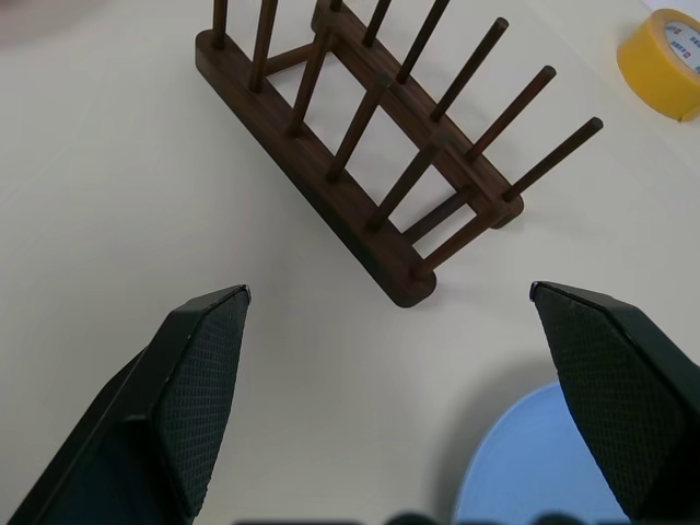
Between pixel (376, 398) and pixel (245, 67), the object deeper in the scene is pixel (245, 67).
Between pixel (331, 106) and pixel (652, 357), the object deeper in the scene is pixel (331, 106).
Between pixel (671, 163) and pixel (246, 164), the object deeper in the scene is pixel (671, 163).
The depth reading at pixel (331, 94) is 29.5 centimetres.
